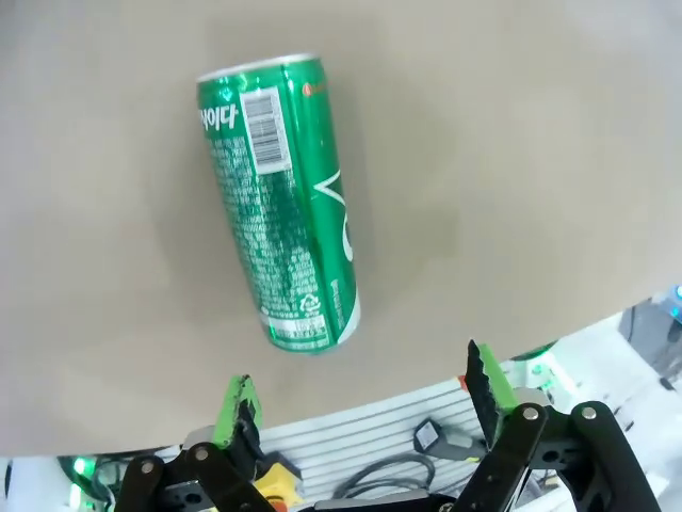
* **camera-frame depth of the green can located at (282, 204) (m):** 0.14
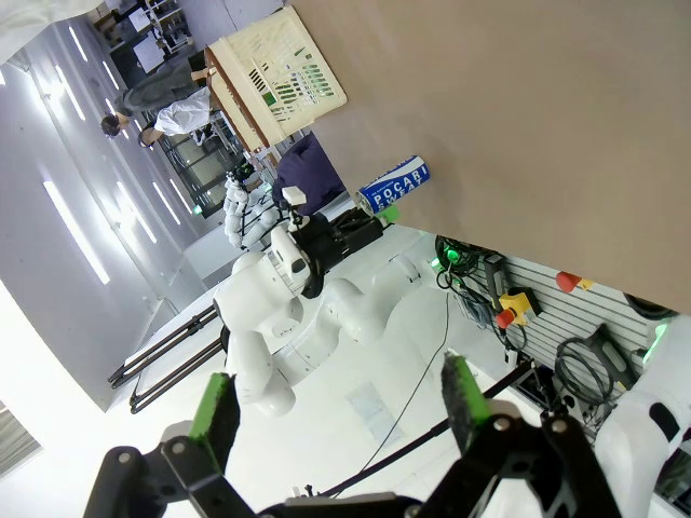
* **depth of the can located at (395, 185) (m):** 0.66
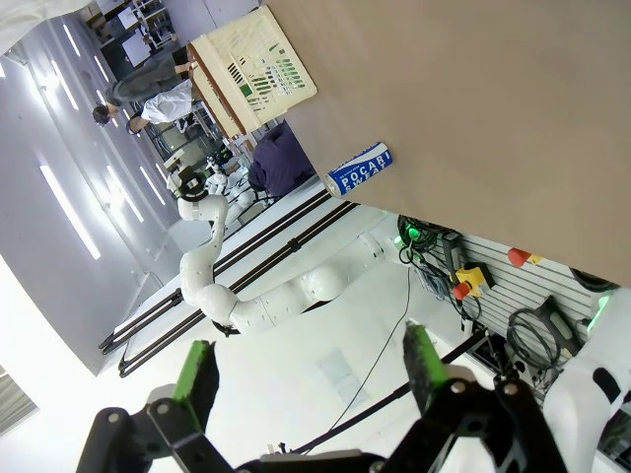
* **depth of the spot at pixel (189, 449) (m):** 0.09
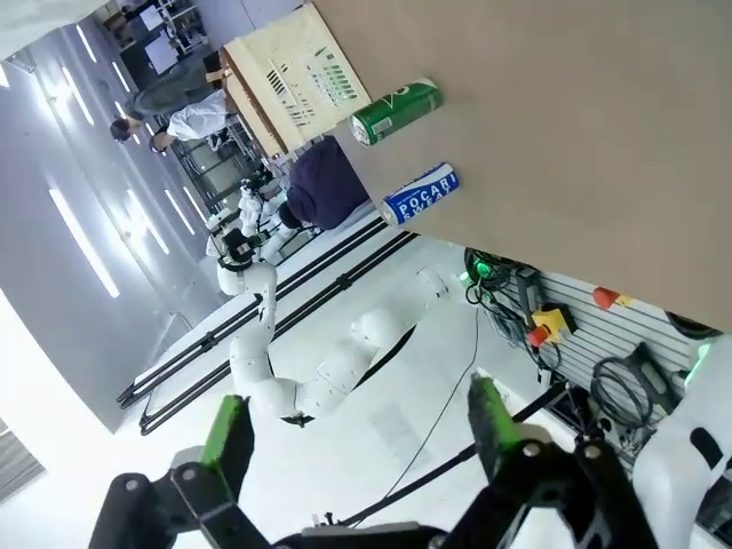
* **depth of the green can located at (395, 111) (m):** 0.54
